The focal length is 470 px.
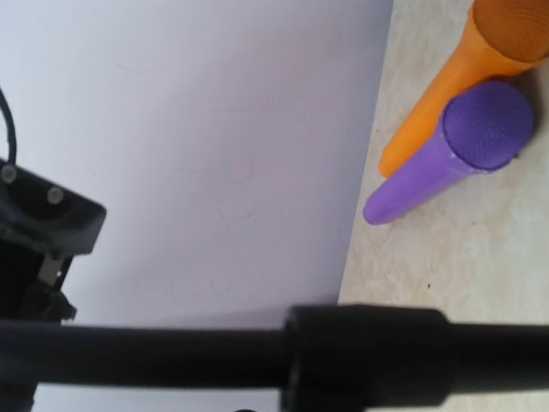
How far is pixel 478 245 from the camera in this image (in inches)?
11.25

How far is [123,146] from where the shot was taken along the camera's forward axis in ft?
1.840

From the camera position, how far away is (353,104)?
567mm

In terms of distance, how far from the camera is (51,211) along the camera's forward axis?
7.04 inches

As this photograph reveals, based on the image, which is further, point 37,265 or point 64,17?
point 64,17

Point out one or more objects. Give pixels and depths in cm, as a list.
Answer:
- pole [369,357]: 8.0 cm

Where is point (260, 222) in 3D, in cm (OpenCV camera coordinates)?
(-1.8, 2.2, 60.2)

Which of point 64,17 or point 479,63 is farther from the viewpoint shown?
point 64,17

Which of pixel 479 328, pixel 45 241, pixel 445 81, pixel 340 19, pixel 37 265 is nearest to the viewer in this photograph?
pixel 479 328

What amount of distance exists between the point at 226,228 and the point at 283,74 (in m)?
0.207

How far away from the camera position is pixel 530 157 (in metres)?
0.240

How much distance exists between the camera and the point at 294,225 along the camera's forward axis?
1.988 ft

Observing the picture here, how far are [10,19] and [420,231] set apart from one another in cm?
52.5

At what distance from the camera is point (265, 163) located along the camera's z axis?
1.904ft

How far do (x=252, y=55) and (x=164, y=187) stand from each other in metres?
0.196

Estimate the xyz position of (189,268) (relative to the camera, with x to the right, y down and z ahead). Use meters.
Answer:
(-0.112, 0.083, 0.612)

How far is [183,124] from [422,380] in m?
0.515

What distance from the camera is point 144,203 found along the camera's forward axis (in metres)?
0.582
